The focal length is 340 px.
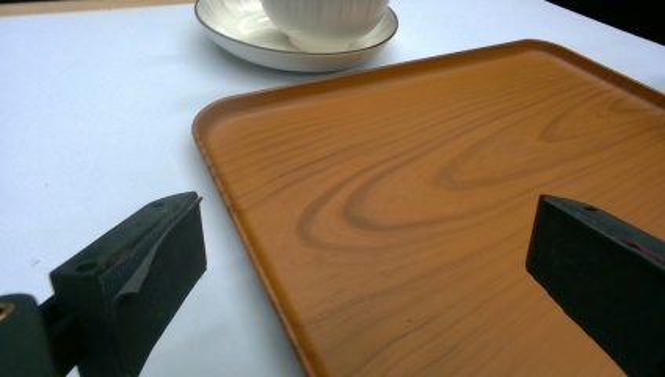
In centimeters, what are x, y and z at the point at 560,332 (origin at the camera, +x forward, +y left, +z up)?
(15.1, -10.2, -6.4)

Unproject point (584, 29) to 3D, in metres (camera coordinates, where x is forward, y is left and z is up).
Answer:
(0.452, -0.336, 0.214)

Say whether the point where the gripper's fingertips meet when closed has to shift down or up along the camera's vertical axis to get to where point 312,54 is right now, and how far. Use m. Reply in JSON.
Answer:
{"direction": "up", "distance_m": 0.107}

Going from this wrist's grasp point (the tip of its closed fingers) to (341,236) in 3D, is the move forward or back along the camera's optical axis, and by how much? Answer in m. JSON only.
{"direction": "forward", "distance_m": 0.062}

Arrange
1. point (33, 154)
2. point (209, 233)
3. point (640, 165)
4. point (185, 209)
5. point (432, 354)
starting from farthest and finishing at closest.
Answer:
point (640, 165) → point (33, 154) → point (209, 233) → point (432, 354) → point (185, 209)

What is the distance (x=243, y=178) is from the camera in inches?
7.73

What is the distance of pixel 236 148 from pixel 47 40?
8.68 inches

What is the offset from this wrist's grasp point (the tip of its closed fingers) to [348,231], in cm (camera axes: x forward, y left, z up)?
(6.5, 0.1, -1.5)

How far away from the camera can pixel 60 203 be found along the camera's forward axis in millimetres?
174

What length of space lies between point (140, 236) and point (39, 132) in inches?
8.09

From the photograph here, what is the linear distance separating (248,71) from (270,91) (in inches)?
2.35

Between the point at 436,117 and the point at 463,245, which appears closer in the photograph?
the point at 463,245

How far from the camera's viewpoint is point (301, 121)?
0.789ft

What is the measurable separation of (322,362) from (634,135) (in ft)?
0.990

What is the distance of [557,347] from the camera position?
14.6cm

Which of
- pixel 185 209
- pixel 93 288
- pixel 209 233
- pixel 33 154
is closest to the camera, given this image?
pixel 93 288

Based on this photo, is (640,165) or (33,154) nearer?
(33,154)

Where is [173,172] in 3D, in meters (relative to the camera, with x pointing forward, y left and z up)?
(0.198, 0.093, 0.010)

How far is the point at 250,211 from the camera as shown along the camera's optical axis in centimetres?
18.1

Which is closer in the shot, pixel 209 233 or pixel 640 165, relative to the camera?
pixel 209 233

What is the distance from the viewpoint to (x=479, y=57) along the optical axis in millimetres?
330

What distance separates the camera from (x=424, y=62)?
0.983 ft

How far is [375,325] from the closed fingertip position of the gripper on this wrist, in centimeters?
6.0

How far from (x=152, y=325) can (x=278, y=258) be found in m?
0.094

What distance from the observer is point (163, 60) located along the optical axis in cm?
28.4

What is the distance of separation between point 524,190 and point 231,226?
0.584 feet

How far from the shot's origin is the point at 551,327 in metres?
0.152
